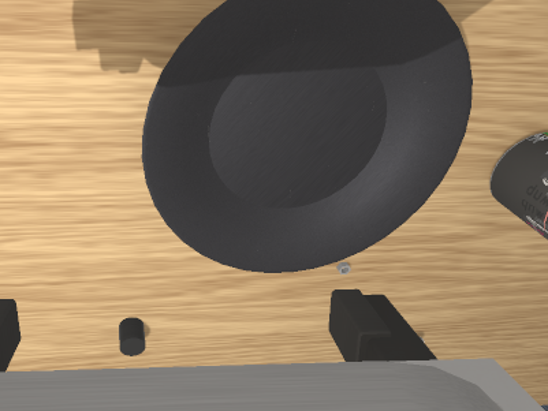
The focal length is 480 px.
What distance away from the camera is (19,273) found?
13.52 inches

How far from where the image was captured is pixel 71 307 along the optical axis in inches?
14.83

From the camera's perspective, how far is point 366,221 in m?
0.393

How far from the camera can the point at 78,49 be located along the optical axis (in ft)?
0.885

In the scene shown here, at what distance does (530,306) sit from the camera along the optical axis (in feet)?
1.771

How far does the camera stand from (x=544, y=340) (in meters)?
0.580

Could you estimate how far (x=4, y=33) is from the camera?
0.822ft

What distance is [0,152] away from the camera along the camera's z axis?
0.943 ft
